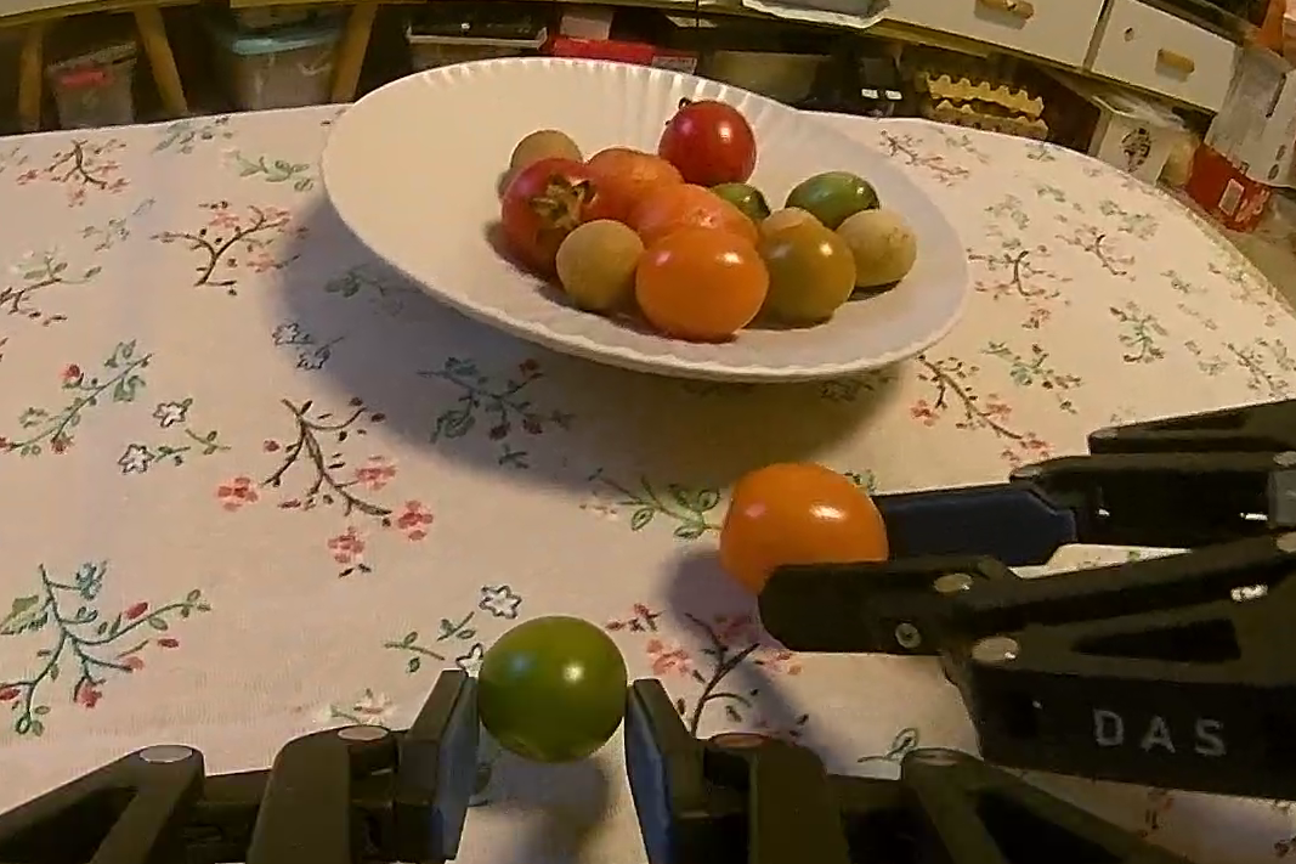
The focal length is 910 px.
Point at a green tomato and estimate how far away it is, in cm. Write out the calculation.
Pixel: (553, 688)
Endpoints: (553, 616), (553, 762)
Apparent span = 762 - 616 = 146 px
Real span: about 2.5 cm
Distance from the camera = focal length * real span / apparent span = 910 * 2.5 / 146 = 15.6 cm
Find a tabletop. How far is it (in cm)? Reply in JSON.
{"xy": [91, 388], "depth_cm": 23.7}
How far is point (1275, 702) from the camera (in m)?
0.08
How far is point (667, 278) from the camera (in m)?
0.23
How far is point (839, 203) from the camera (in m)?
0.28
